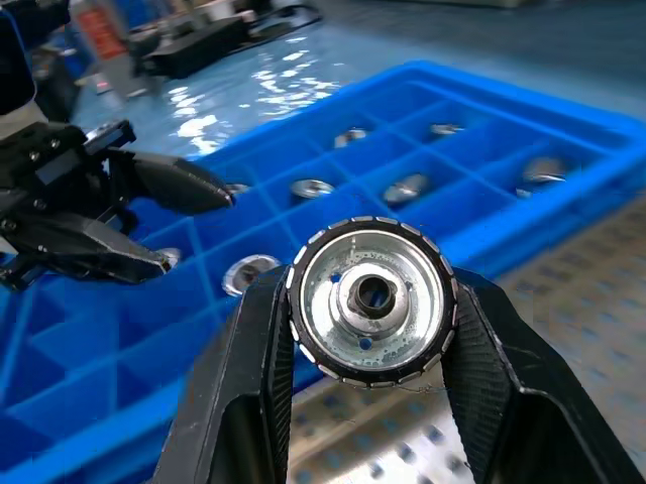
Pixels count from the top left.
**Question:** How far are the surface at (614, 448) and the surface at (169, 81) from each other?
**Answer:** About 94.8 centimetres.

**Question:** Which one is closer up, the surface at (370, 84) or the surface at (596, 251)?
**Answer:** The surface at (596, 251) is nearer.

**Question:** Checking: how far is the surface at (169, 81) from my camera right now?
**Answer:** Maybe 84.3 centimetres.

**Question:** Can you tell me which is farther away, the surface at (614, 448) or the surface at (385, 456)?
**Answer:** The surface at (385, 456), it's more distant.

